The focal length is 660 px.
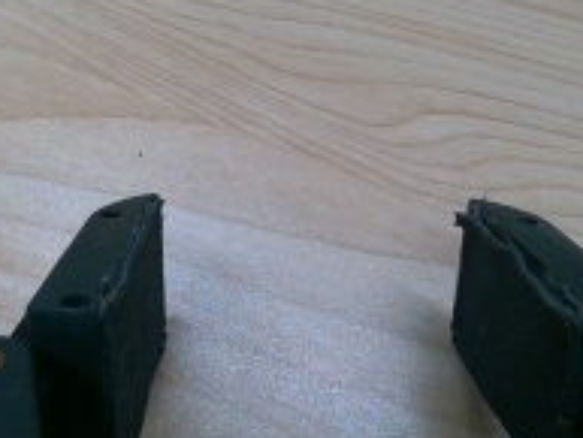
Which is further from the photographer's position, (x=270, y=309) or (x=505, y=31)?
(x=505, y=31)

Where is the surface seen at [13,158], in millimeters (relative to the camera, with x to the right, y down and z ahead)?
(-55, -12, 127)

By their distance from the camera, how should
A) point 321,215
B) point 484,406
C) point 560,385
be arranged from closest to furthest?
point 560,385
point 484,406
point 321,215

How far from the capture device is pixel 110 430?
6.8 centimetres

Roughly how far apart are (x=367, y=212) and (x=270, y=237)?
0.019 m

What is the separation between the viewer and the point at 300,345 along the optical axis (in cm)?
10.7

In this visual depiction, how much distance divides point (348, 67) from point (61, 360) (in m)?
0.101

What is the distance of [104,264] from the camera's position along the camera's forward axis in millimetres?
74

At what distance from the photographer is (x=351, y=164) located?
131 mm

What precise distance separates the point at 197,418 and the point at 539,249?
0.055 meters

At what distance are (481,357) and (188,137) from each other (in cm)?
7.1

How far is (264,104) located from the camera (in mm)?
140

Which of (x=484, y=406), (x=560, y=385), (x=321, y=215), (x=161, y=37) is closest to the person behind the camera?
(x=560, y=385)

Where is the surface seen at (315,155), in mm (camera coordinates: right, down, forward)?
(5, -13, 132)

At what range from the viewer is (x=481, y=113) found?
0.142 meters

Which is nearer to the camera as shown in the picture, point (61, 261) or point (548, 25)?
point (61, 261)

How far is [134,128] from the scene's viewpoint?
0.134 meters

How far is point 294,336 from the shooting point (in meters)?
0.108

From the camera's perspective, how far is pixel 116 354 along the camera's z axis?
6.9 centimetres

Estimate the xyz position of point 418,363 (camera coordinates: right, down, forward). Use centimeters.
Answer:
(2.0, 2.3, 10.6)

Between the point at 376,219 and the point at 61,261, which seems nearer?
the point at 61,261

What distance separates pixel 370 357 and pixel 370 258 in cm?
1.9

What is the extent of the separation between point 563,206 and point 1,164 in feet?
0.356
